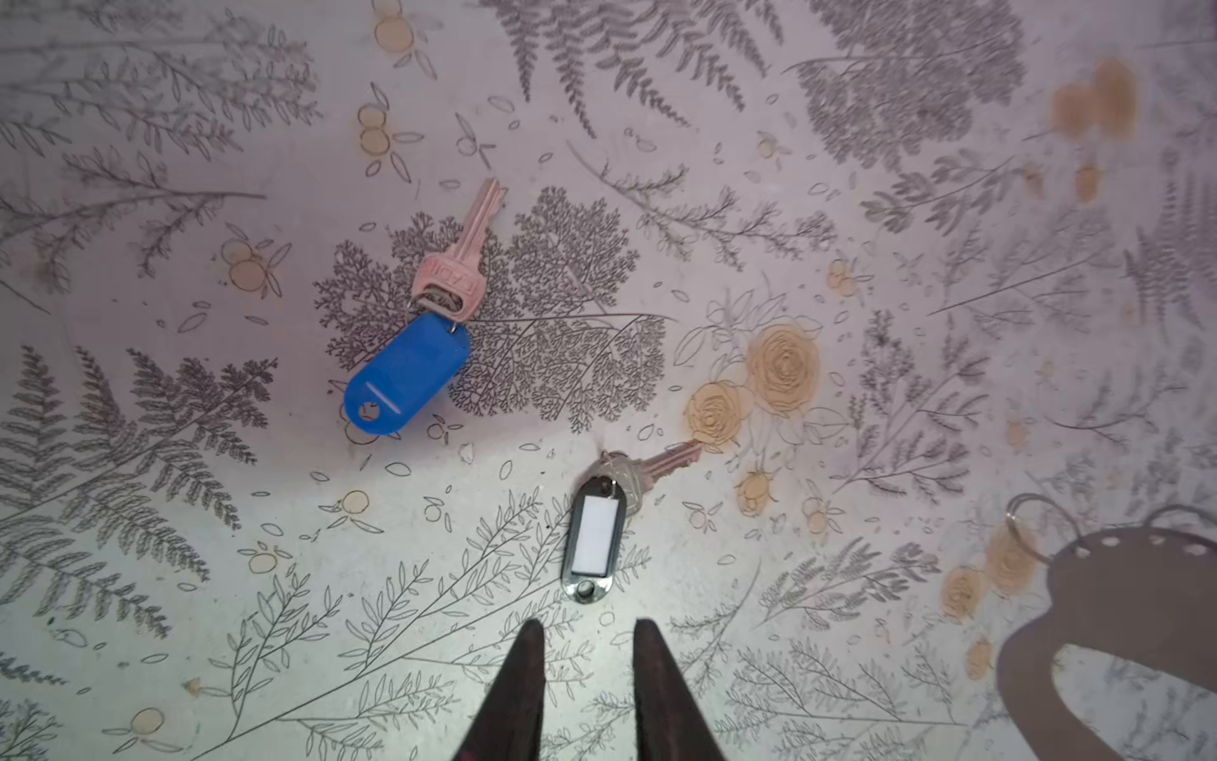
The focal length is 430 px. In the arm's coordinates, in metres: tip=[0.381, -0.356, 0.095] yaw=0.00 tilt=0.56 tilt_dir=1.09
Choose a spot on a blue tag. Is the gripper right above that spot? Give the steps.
Blue tag: at (420, 360)
Where the gripper would land: (532, 541)
Error right in the picture ≈ -0.041 m
Error up in the picture ≈ 0.065 m
Picture right, in the arm's axes = (cos(yaw), sin(yaw)) = (cos(0.00), sin(0.00)) = (1.000, 0.000)
Picture up, in the arm's axes = (-sin(yaw), cos(yaw)) = (0.000, 1.000)
Move = error right × picture right + error up × picture up = -0.041 × (1.000, 0.000) + 0.065 × (0.000, 1.000) = (-0.041, 0.065) m
Goal = tip + move = (0.381, -0.356) + (-0.041, 0.065) = (0.340, -0.291) m
Distance to move = √((-0.041)² + 0.065²) = 0.077 m
Lined up (within 0.02 m)? 0.077 ≥ 0.02, so no
